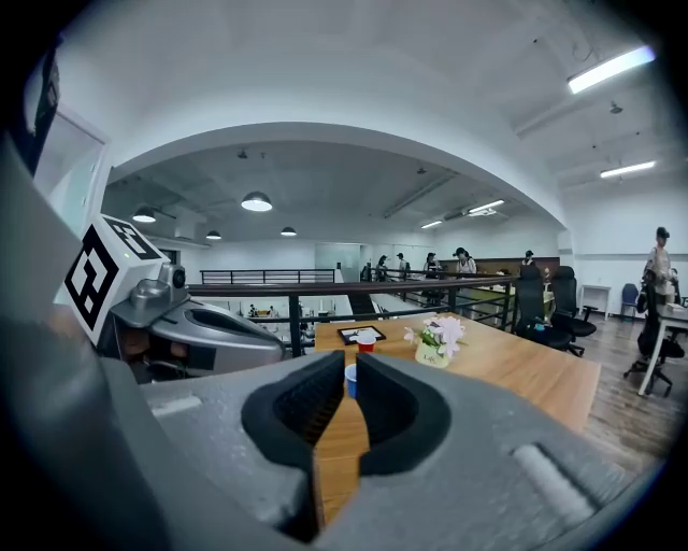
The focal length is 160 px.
In this picture, how far from the camera is the flower pot near <432, 355>?
a: 0.49 meters
b: 0.33 meters
c: 0.73 meters
d: 0.22 meters
a

The spot at pixel <239, 252>: less than 8 meters from camera?
a: Yes
b: No
a

how far the spot at pixel <262, 215> from the flower pot near <432, 355>
a: 2.79 meters
b: 5.83 meters
c: 1.33 meters
d: 0.64 meters
b

Give the depth of the spot at pixel <393, 264> relative to the camera.
a: 3.16 meters
b: 5.59 meters
b

is the spot at pixel <476, 285> further away than 0.7 meters from cam
a: No
b: Yes
b

Please report the distance between the lens and the spot at pixel <212, 169>.
a: 1.75 meters
b: 2.46 meters
b

Between the spot at pixel <404, 154> and the spot at pixel <484, 229>, which is nearer the lens?
a: the spot at pixel <404, 154>
b: the spot at pixel <484, 229>
a

Work out how far the spot at pixel <262, 215> is from the camera's viewpoint.
a: 2.77 meters
b: 1.56 meters
c: 4.90 meters
d: 0.88 meters
c

